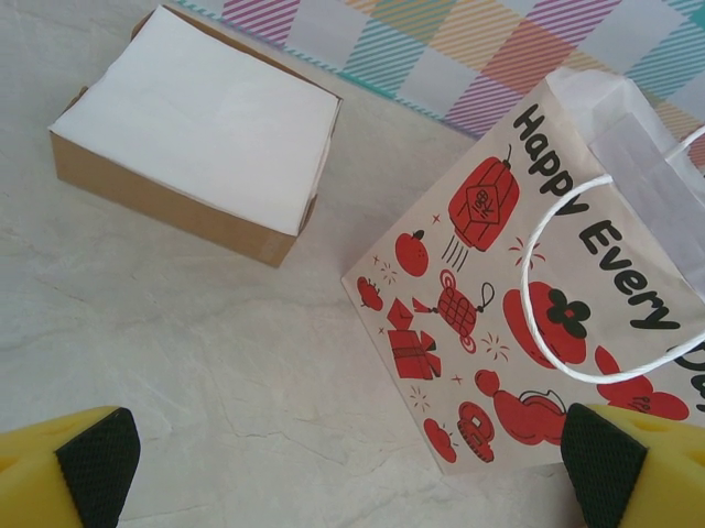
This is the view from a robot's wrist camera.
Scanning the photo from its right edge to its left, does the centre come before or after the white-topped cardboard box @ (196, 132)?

Before.

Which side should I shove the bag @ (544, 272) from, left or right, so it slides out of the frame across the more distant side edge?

Right.

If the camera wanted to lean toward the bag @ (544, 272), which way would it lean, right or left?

Right.

